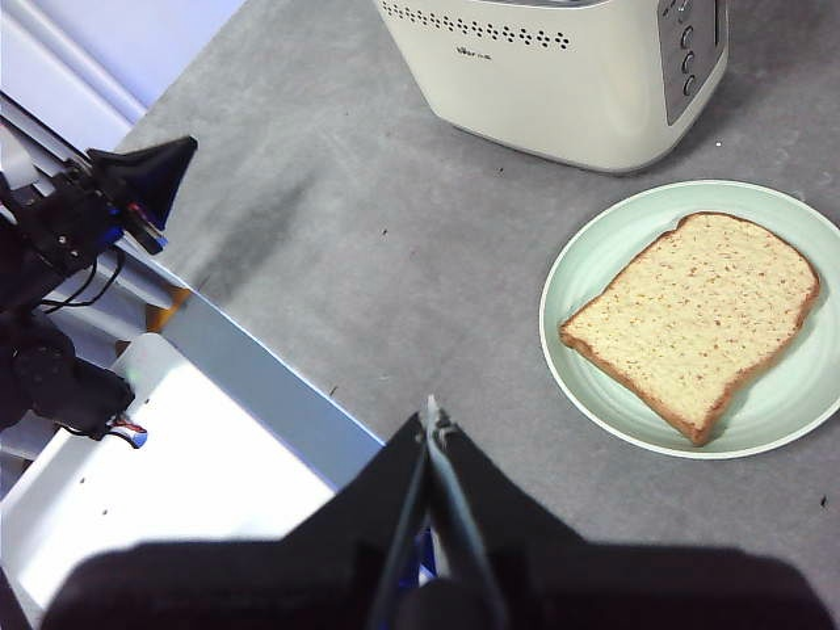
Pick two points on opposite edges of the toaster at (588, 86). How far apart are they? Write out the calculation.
Actual size ≈ 23.7 cm
Endpoints: (419, 86), (715, 86)
Size in the image = 715 - 419 = 296 px
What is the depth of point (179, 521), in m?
0.494
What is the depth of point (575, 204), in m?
0.482
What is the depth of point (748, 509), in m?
0.345
